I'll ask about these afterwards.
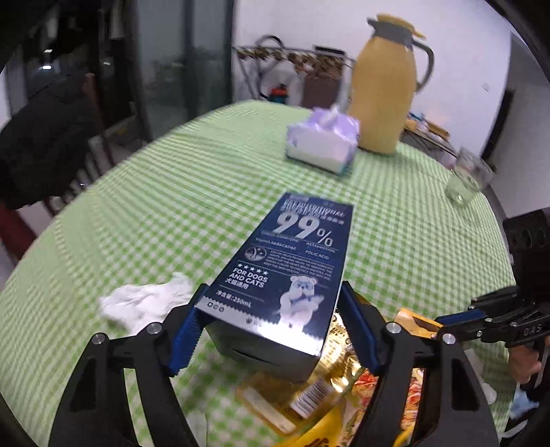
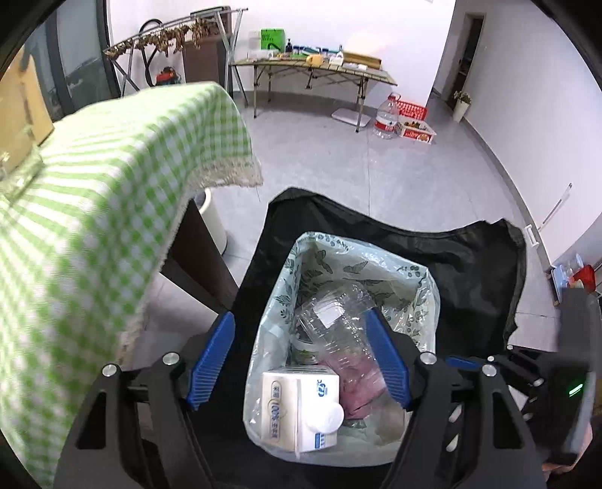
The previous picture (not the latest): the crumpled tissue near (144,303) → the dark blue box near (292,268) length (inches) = 5.1
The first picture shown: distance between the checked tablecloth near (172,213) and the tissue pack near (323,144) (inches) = 8.9
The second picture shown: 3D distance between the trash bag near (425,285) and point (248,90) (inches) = 88.5
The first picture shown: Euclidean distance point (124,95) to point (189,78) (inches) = 47.5
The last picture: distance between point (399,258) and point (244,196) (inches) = 37.7
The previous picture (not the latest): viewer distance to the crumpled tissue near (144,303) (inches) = 5.8
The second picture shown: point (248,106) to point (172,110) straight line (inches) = 79.3
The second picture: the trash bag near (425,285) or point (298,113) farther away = point (298,113)
